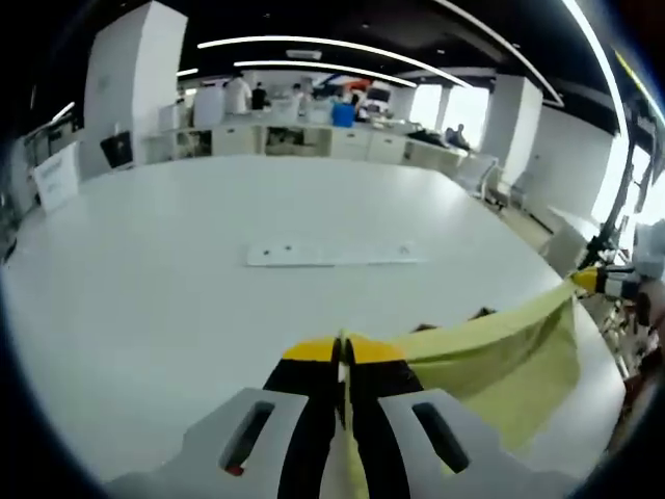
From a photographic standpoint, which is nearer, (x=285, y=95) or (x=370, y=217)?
(x=370, y=217)

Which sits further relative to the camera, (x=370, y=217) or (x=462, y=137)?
(x=462, y=137)

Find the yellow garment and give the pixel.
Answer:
[499, 348]

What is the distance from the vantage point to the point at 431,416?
0.050 meters

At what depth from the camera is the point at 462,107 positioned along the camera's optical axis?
426.9 centimetres

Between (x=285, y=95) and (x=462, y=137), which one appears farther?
(x=285, y=95)

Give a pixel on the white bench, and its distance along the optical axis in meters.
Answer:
(209, 301), 0.224 meters

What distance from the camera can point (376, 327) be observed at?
0.235m

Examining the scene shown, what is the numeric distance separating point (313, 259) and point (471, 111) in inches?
236.82

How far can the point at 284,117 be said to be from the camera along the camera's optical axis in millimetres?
1752

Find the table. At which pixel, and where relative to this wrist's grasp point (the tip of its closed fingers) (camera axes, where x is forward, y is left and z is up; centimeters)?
[156, 290], offset (9.0, 24.4, -0.9)

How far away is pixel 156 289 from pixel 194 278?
0.207 feet

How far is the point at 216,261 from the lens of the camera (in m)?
0.282

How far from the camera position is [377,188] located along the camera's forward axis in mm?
591

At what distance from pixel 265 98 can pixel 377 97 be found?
117.15 inches

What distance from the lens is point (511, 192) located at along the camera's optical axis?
94.06 inches

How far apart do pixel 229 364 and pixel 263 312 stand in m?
0.074

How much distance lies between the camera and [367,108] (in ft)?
15.040

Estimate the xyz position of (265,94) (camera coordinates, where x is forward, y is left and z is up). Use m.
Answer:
(4.689, 2.035, 4.104)

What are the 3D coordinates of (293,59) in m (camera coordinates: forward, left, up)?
(4.611, 1.373, 5.413)
